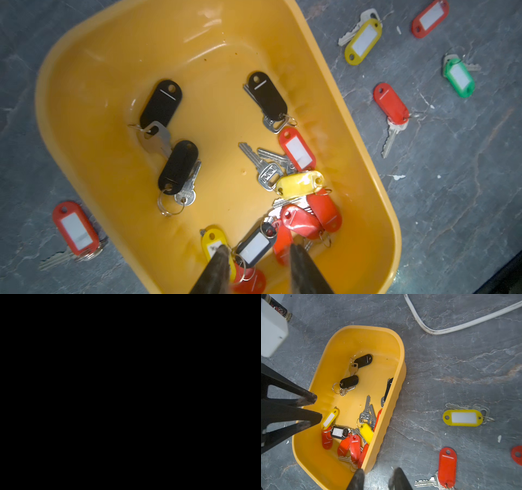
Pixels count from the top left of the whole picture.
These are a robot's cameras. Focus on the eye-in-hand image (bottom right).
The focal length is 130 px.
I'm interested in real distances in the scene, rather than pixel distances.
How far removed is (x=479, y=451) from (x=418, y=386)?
11.9cm

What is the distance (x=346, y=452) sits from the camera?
9.51 inches

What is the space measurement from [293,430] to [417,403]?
180 mm

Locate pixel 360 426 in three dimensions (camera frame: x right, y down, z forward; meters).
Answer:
(-0.062, 0.063, 0.246)

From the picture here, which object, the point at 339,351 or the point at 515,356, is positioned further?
the point at 339,351

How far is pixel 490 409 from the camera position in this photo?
19.1 centimetres

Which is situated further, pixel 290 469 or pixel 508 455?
pixel 290 469

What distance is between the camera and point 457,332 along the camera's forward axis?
0.232m

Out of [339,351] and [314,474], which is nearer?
[314,474]

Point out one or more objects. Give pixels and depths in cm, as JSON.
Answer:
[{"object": "yellow-tagged key", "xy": [462, 418], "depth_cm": 19.7}, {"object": "red-tagged key", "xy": [447, 467], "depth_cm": 18.7}]

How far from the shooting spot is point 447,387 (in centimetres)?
21.6

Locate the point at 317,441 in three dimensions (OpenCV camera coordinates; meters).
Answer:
(-0.153, 0.095, 0.250)

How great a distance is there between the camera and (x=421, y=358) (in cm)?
24.3

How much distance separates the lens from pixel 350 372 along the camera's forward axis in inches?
11.15

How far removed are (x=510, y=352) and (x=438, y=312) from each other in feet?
0.420

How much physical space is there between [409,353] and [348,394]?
148 mm

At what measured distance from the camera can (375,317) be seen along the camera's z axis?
30.6cm

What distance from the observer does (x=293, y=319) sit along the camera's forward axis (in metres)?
0.442
